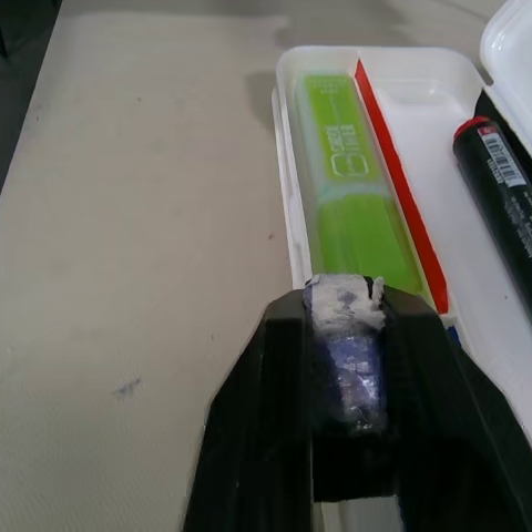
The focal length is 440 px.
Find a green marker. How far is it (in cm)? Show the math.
Pixel: (353, 218)
Endpoints: (303, 210), (386, 182)
Apparent size = √((386 - 303)² + (210 - 182)²) = 88 px
Real size ≈ 3.0 cm
Depth = focal length × real size / apparent size = 440 × 3.0 / 88 = 15.0 cm
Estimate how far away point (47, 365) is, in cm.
12.1
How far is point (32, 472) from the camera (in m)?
0.104
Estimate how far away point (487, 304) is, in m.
0.137
